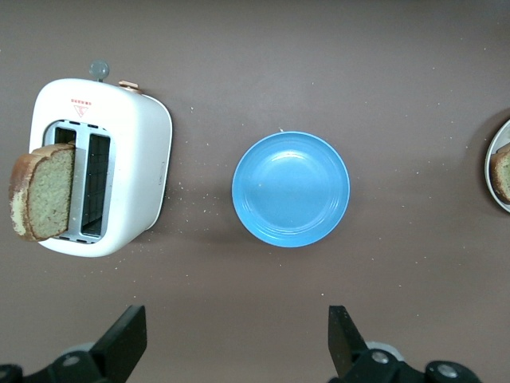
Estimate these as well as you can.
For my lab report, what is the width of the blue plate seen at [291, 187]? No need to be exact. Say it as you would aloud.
Twenty centimetres
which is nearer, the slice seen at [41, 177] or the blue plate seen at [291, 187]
The slice
